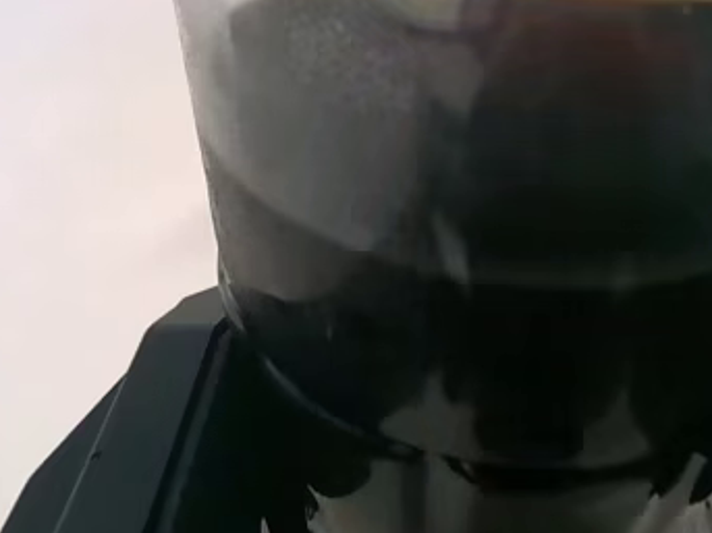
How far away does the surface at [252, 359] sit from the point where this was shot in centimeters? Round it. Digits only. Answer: 8
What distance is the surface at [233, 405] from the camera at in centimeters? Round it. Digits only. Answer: 7
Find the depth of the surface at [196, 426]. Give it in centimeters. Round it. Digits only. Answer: 7
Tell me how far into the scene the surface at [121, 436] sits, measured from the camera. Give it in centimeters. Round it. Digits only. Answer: 7
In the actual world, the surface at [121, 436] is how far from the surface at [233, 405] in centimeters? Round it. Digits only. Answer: 1
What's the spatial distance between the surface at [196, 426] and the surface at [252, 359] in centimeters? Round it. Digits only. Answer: 1
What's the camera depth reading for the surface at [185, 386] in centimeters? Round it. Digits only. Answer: 7
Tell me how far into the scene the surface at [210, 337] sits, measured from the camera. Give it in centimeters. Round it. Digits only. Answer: 8
